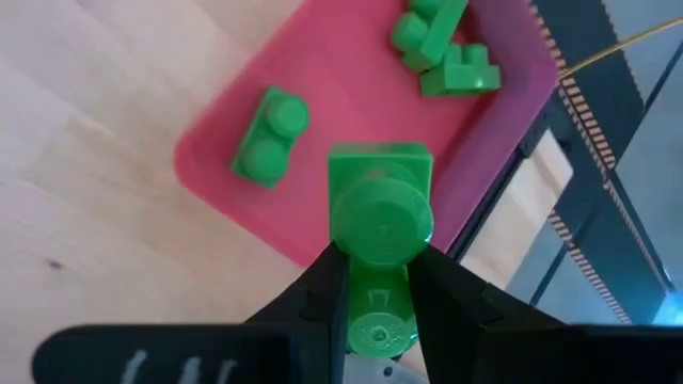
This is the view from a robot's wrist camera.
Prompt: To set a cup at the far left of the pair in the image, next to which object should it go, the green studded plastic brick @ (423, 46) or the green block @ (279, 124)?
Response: the green block

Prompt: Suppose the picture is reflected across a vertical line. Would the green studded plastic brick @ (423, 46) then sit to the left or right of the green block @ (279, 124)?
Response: left

